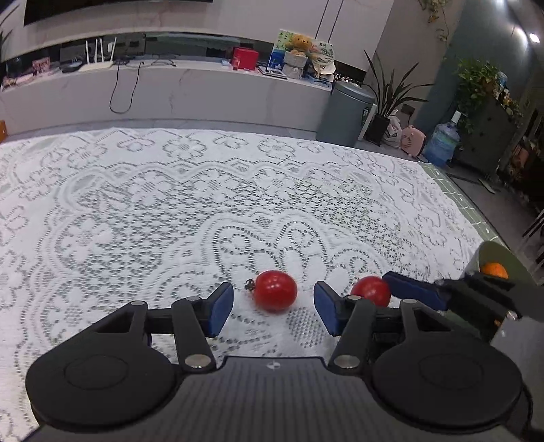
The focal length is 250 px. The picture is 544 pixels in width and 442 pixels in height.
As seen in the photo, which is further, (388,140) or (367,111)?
(388,140)

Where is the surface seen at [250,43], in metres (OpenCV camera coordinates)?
(-0.142, -1.156, 1.283)

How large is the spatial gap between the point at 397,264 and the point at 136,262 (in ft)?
0.873

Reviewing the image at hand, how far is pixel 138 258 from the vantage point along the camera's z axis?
0.188 m

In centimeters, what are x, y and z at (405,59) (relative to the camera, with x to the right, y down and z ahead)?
(105.9, -134.4, 150.1)

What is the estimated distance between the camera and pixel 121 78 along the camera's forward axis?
3.185ft

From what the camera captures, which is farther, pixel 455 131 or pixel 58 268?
pixel 455 131

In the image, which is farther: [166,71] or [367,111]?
[367,111]

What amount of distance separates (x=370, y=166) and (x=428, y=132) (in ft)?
7.688

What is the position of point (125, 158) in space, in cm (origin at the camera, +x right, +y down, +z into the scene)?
(-18.7, -8.7, 27.4)

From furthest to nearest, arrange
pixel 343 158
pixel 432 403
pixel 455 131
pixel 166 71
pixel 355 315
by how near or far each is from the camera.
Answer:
pixel 455 131, pixel 166 71, pixel 343 158, pixel 355 315, pixel 432 403

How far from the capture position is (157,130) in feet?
1.109

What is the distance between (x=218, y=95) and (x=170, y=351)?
4.514 ft

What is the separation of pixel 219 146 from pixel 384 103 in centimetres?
176.8

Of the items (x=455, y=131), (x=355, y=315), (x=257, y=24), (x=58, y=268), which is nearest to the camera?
(x=355, y=315)

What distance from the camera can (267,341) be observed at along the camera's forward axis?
0.556ft

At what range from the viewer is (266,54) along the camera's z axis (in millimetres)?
1366

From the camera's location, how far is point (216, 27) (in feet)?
3.683

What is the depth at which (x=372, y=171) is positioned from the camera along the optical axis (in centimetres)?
41.5

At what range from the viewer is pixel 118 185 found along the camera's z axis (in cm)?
24.0

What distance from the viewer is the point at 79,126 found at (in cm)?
101.9

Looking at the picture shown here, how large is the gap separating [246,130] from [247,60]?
1.440ft

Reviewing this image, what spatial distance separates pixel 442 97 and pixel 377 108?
0.929 metres
